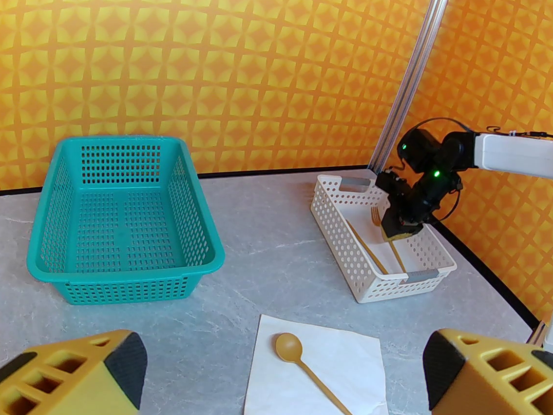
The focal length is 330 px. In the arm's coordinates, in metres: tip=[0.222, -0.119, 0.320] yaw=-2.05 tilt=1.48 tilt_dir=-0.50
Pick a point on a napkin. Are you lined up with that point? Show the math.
Napkin: at (346, 359)
Going straight down, the gripper lands: below the image
Gap right in the image ≈ 0.201 m
Gap up in the image ≈ 0.163 m
Image right, in the arm's axes = (cos(yaw), sin(yaw)) = (cos(-2.05), sin(-2.05)) = (-0.461, -0.887)
Image up, in the arm's axes = (-sin(yaw), cos(yaw)) = (0.887, -0.461)
Move = gap right × image right + gap up × image up = 0.201 × (-0.461, -0.887) + 0.163 × (0.887, -0.461) = (0.052, -0.253) m
Target = tip + move = (0.222, -0.119) + (0.052, -0.253) = (0.274, -0.372) m
Length of the move = √(0.052² + (-0.253)²) = 0.258 m
Lined up (within 0.02 m)? 0.258 ≥ 0.02, so no
